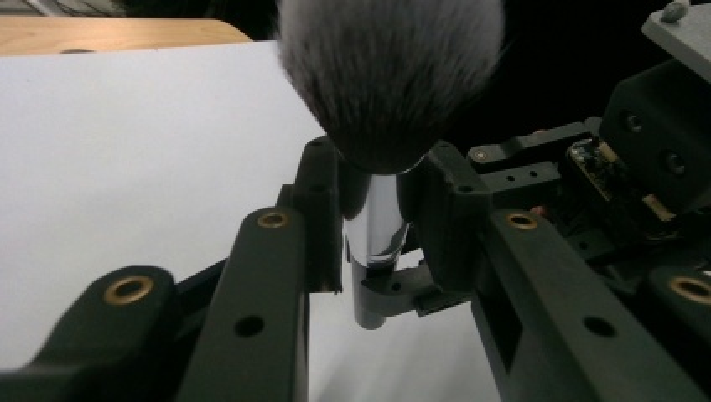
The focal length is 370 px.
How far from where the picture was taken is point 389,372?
0.23 m

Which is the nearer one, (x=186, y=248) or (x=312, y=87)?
(x=312, y=87)

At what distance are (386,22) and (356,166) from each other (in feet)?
0.11

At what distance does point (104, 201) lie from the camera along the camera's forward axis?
22.3 centimetres

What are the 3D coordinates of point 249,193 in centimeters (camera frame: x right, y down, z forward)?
(-8.3, -0.6, 28.4)

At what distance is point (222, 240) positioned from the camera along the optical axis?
24.1 centimetres

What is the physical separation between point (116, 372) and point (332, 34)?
0.211ft

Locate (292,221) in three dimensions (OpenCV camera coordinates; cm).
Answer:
(-1.4, 0.4, 7.8)

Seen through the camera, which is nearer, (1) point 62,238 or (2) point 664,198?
(2) point 664,198

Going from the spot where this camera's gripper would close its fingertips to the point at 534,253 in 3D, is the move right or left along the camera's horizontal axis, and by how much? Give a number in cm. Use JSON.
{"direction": "right", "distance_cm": 2.8}

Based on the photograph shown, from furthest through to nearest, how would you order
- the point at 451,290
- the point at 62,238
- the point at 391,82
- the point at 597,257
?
1. the point at 62,238
2. the point at 597,257
3. the point at 451,290
4. the point at 391,82

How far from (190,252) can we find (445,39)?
0.675 feet

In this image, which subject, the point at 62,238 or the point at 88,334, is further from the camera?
the point at 62,238

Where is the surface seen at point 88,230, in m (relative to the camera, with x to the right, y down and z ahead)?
(-0.153, 0.017, 0.206)

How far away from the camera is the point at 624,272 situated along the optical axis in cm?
12.7

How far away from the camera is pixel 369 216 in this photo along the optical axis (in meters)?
0.10

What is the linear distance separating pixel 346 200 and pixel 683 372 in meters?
0.07

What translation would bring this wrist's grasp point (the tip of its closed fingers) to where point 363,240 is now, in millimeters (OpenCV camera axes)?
(-2, 16, 2)

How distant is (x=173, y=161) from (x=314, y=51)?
0.24 meters

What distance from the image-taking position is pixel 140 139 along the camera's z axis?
0.897ft

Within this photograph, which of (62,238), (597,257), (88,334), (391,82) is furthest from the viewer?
(62,238)

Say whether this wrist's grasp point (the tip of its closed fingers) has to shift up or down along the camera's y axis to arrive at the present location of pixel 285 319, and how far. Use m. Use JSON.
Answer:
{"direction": "down", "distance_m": 0.022}

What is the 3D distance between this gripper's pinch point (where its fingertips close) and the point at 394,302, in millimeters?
42

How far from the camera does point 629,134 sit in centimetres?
13.5

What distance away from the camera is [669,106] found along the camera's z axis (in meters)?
0.12

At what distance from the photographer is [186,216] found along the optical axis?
0.24m

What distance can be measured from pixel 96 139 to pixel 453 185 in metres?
0.27
